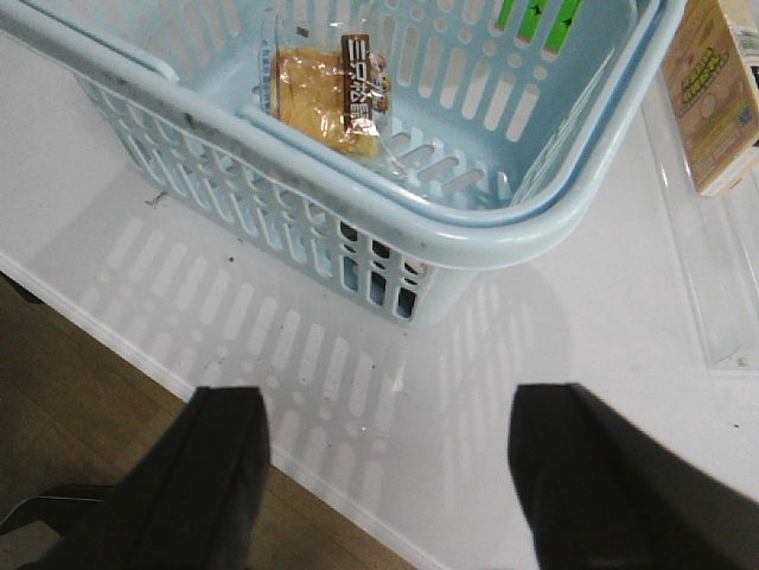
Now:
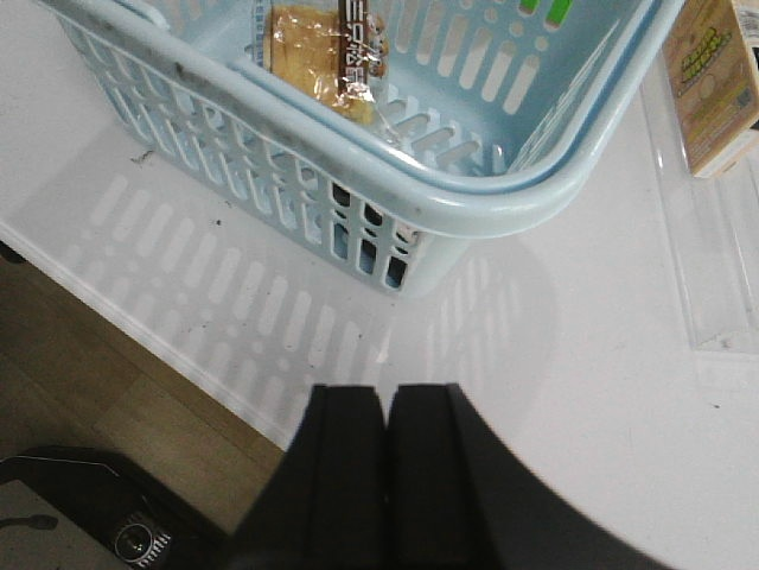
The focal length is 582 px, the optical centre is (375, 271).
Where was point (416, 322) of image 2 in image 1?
[429, 350]
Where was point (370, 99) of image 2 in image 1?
[375, 133]
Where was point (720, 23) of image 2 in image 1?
[717, 43]
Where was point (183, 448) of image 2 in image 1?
hidden
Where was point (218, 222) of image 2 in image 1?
[231, 259]
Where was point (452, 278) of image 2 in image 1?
[463, 305]
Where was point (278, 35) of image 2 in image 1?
[283, 76]
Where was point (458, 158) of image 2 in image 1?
[464, 186]
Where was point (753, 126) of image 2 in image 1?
[755, 144]
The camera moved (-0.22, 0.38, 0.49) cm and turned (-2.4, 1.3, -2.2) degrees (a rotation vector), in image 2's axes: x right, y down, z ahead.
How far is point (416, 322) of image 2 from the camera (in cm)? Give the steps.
Match in image 1: (429, 350)
Lens distortion: small
With the camera's turn undone = (429, 350) rotated by (2.4, -1.3, 2.2) degrees = (413, 327)
Parallax in y = 327 - 322 = 5 px, too small to triangulate
Estimated depth: about 39.3 cm
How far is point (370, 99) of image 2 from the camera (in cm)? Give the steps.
Match in image 1: (375, 133)
Lens distortion: small
With the camera's turn undone = (375, 133) rotated by (2.4, -1.3, 2.2) degrees = (368, 107)
Parallax in y = 107 - 99 = 8 px, too small to triangulate
Estimated depth: about 39.9 cm
